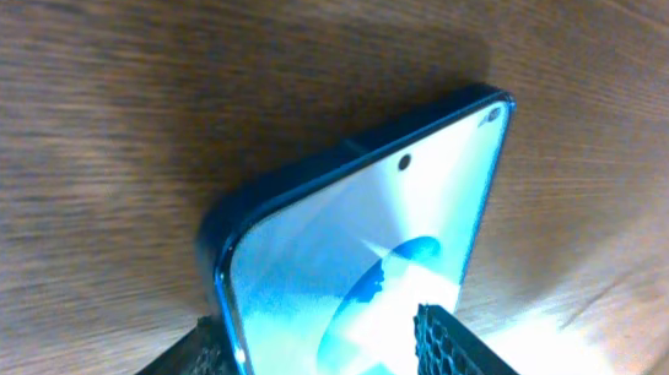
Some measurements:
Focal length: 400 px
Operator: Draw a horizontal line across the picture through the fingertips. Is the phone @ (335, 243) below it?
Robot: No.
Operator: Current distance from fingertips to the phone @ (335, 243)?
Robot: I estimate 28 mm.
